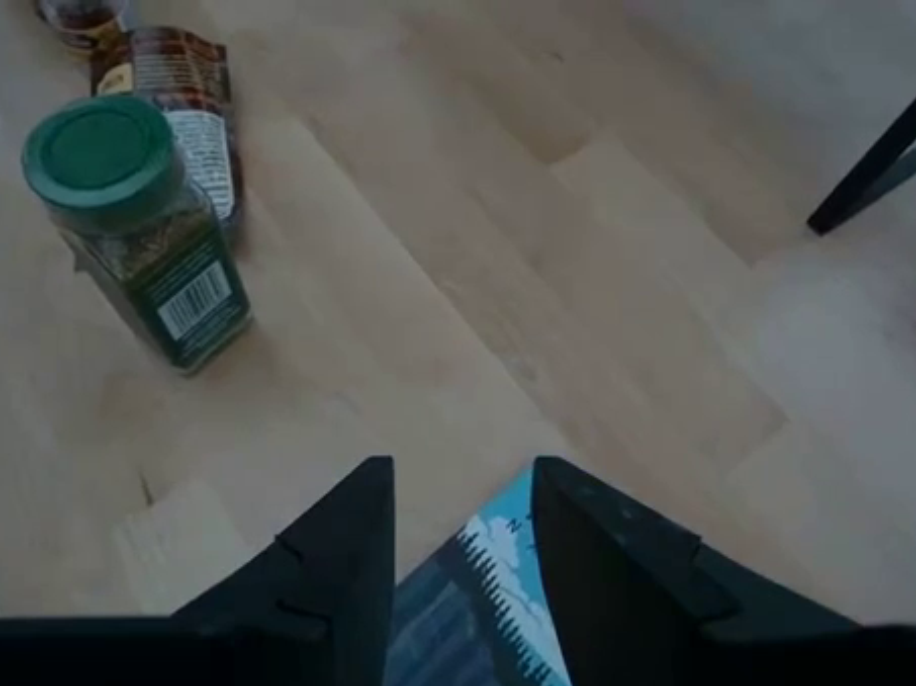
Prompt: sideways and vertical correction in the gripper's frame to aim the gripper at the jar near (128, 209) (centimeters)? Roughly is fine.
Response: left: 9 centimeters; up: 3 centimeters

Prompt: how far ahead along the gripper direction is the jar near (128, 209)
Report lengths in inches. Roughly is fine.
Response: 4 inches

